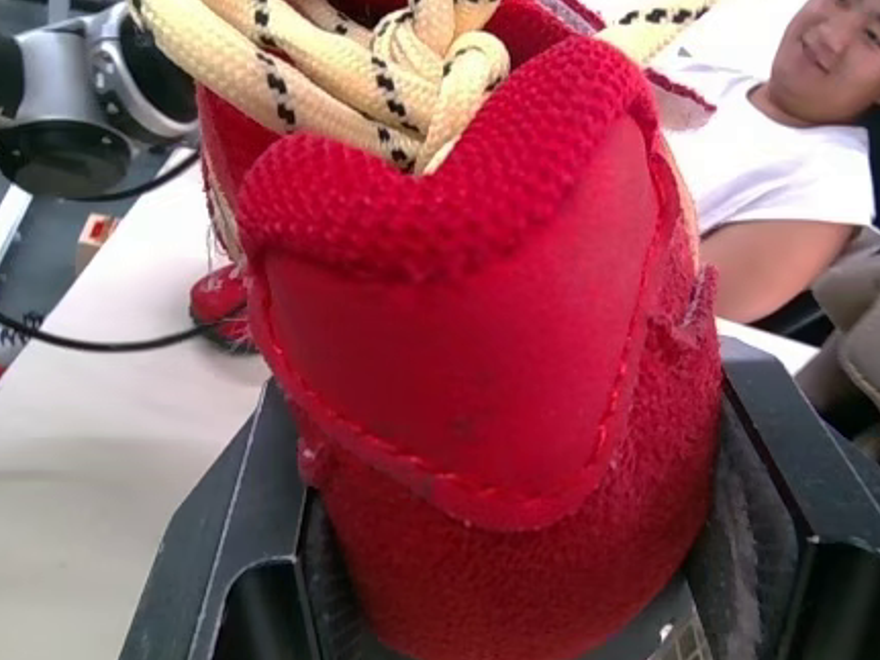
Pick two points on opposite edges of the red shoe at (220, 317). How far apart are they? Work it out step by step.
Actual span: about 5.2 cm
Edges: (214, 272), (225, 349)
Span in pixels = sqrt((225 - 214)^2 + (349 - 272)^2) = 78 px
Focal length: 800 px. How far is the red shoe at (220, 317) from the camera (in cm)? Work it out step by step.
Distance = focal length * actual span / span in pixels = 800 * 5.2 / 78 = 53.3 cm
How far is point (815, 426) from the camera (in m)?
0.072
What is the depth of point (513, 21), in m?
0.069
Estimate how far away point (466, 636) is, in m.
0.072
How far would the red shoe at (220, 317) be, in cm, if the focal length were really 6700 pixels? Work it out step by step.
Distance = focal length * actual span / span in pixels = 6700 * 5.2 / 78 = 446.7 cm
